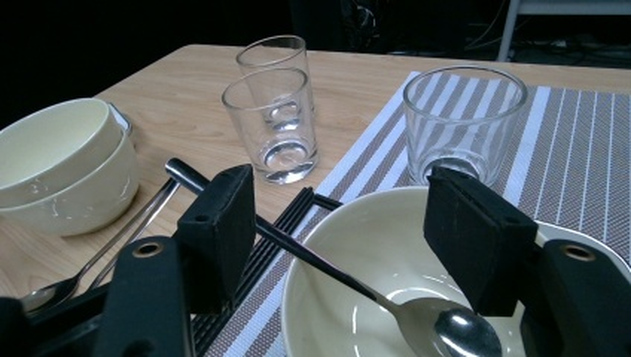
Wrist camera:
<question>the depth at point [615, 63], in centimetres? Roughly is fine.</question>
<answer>145 cm.</answer>
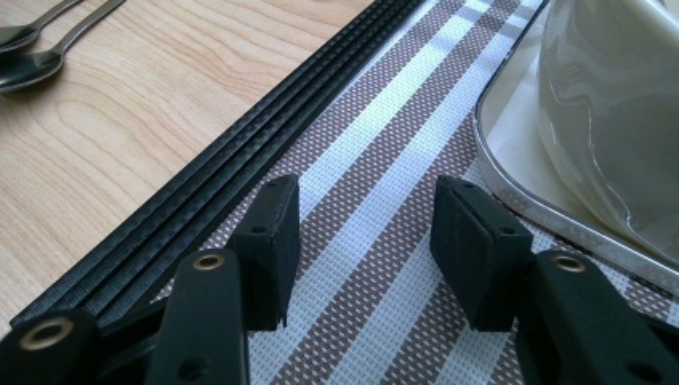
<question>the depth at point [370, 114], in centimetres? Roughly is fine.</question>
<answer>14 cm.</answer>
